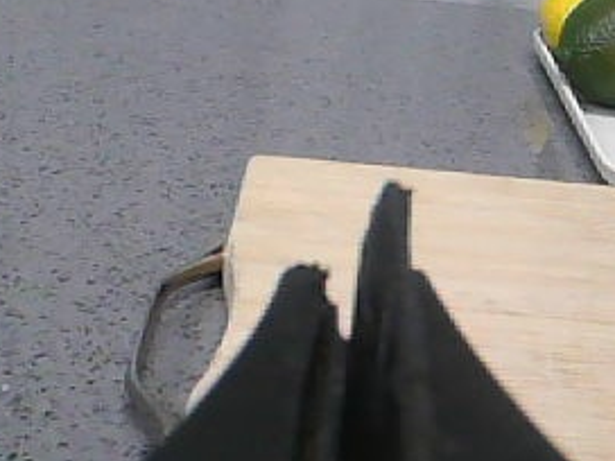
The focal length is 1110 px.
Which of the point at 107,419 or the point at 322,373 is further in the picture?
the point at 107,419

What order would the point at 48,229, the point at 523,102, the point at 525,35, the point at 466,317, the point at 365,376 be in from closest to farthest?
1. the point at 365,376
2. the point at 466,317
3. the point at 48,229
4. the point at 523,102
5. the point at 525,35

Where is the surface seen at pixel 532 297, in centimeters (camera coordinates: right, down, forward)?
(6.8, 2.0, 33.7)

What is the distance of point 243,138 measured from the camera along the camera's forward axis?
479mm

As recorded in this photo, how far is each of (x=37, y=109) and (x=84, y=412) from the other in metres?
0.233

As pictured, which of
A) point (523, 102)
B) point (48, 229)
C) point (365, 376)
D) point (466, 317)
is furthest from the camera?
point (523, 102)

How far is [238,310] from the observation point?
314mm

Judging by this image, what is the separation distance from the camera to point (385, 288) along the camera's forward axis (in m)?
0.112

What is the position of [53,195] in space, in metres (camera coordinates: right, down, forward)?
(-0.092, -0.013, 0.409)

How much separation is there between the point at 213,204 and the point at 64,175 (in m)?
0.060

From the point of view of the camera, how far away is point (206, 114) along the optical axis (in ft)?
1.656

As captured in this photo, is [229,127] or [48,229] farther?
[229,127]

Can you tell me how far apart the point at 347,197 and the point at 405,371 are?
0.981 ft

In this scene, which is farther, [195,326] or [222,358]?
[195,326]

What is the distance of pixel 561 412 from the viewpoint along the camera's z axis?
283 mm

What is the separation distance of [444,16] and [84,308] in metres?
0.448

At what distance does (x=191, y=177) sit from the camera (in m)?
0.434

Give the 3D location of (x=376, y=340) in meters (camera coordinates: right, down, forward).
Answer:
(0.007, 0.010, 0.108)

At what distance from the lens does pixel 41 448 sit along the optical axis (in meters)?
0.277

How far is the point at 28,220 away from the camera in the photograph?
0.389 m

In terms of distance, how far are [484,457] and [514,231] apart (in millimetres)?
304

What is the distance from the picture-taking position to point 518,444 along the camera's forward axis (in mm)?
82

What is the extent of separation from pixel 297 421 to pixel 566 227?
1.034ft
